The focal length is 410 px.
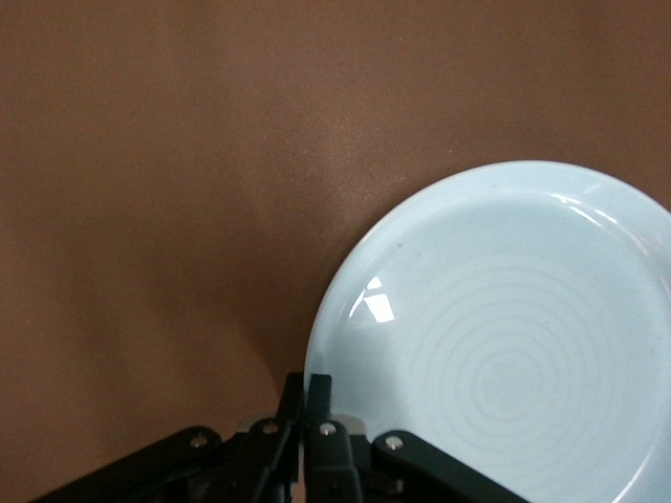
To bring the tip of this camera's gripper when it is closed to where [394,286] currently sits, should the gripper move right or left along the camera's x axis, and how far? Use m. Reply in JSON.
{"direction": "right", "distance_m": 0.033}

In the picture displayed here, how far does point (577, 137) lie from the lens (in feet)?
0.55

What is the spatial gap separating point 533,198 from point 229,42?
0.13 m

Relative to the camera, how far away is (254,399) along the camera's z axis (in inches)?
6.43

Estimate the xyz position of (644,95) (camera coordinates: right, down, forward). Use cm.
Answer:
(12.9, -6.6, 17.0)

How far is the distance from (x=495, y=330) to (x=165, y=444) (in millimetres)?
126

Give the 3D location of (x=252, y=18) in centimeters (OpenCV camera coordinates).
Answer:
(-3.3, -9.0, 15.4)

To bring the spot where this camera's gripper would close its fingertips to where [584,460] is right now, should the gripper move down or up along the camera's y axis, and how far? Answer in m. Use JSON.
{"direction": "down", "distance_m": 0.029}

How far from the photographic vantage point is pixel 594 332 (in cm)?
16.9

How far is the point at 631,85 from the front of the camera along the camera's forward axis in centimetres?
16.9

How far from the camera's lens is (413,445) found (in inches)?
4.25

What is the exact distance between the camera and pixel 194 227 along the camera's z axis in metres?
0.16

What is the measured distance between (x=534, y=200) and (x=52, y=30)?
0.625 feet

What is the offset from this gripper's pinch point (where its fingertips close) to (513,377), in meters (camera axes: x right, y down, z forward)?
(0.084, -0.008, 0.005)

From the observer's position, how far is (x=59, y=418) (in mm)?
157

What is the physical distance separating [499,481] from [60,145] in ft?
0.72

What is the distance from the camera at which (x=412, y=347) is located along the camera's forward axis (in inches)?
6.42

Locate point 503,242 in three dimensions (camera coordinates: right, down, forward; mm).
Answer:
(65, -4, 159)

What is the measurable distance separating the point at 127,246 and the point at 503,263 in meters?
0.15

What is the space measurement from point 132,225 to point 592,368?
0.20 m

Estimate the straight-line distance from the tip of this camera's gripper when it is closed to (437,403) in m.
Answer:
0.05

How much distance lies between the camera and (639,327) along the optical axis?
169mm
